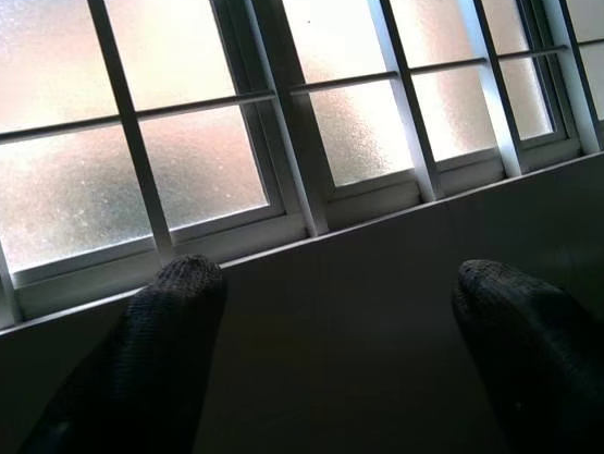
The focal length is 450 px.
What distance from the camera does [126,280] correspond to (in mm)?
506

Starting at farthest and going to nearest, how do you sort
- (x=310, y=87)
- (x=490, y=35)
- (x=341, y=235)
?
(x=490, y=35)
(x=310, y=87)
(x=341, y=235)

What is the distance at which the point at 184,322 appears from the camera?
0.077 meters

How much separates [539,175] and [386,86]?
25.6cm

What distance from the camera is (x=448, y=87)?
0.695 m

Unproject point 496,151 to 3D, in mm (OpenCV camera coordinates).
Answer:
(317, -122, 707)

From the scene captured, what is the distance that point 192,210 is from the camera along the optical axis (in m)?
0.550

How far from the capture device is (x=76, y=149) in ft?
1.666

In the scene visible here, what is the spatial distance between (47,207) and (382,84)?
18.48 inches

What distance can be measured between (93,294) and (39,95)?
23.2 cm

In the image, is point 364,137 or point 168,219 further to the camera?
point 364,137

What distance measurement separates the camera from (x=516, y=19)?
2.541 ft

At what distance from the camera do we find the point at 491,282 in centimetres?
8.6

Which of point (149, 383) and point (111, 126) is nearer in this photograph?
point (149, 383)

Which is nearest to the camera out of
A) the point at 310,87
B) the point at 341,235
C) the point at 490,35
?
the point at 341,235

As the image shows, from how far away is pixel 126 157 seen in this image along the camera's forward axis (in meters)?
0.524

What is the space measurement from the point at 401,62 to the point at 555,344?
0.629 metres

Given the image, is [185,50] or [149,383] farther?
[185,50]

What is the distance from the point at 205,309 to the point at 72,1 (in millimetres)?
569

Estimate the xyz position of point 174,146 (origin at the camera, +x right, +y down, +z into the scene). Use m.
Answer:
(-0.157, -0.099, 0.548)

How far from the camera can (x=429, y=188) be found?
631 millimetres

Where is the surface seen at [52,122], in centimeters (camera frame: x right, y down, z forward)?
(-28.1, -11.8, 50.1)

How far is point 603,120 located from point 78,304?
913 millimetres
